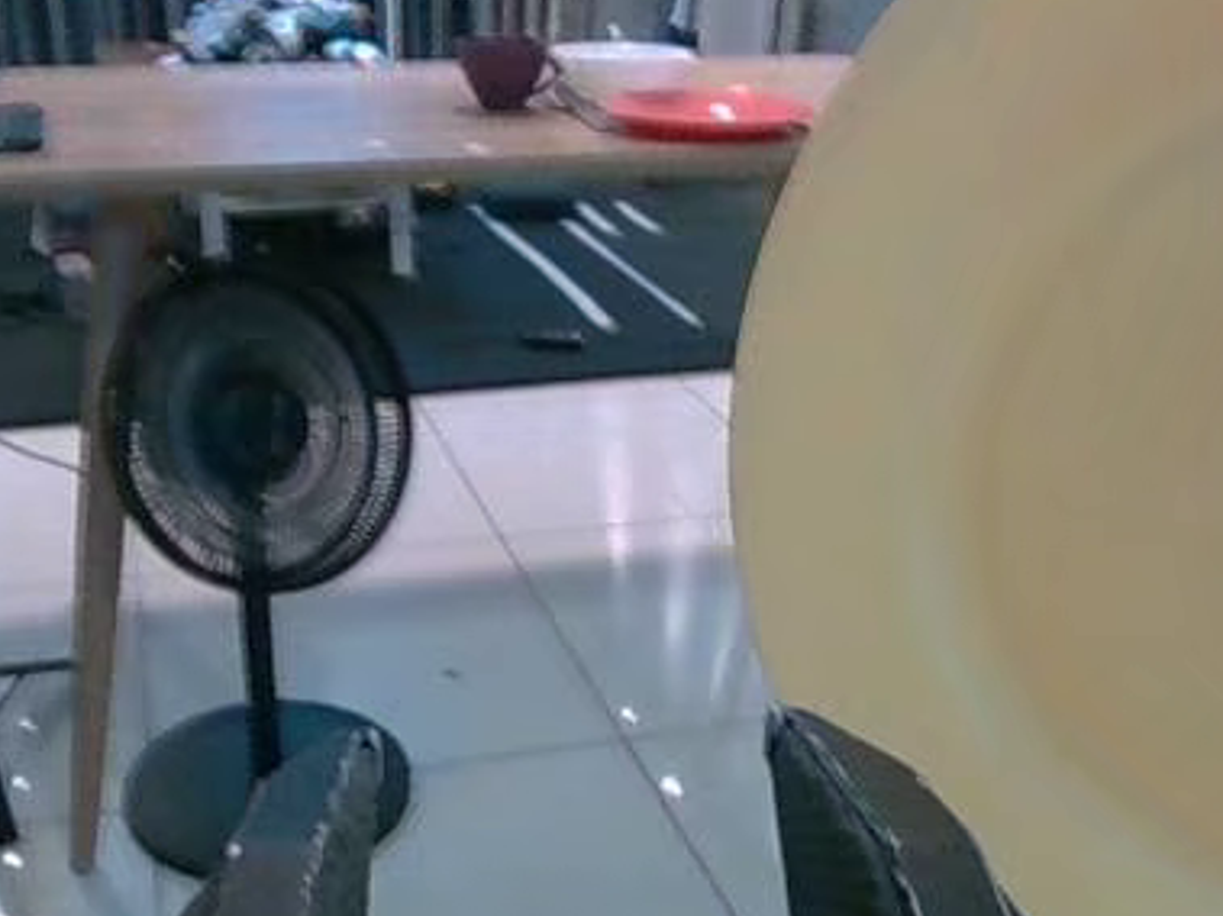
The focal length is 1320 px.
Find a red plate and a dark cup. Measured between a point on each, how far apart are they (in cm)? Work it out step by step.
Red plate: at (692, 111), depth ≈ 112.8 cm
Dark cup: at (505, 66), depth ≈ 122.7 cm
Difference in the image plane ≈ 17.6 cm
Depth difference = 122.7 − 112.8 = 9.9 cm
Distance = √(difference in the image plane² + depth difference²) = √(17.6² + 9.9²) = 20.2 cm
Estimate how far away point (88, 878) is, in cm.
126.2
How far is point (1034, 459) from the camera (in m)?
0.185
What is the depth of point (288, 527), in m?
1.161
